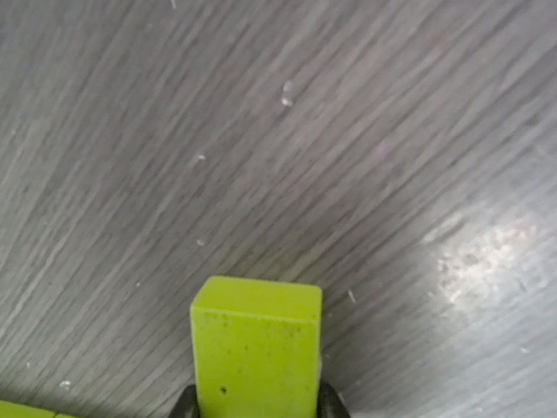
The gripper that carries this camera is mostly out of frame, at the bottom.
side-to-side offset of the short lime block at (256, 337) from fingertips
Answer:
left 0.003 m
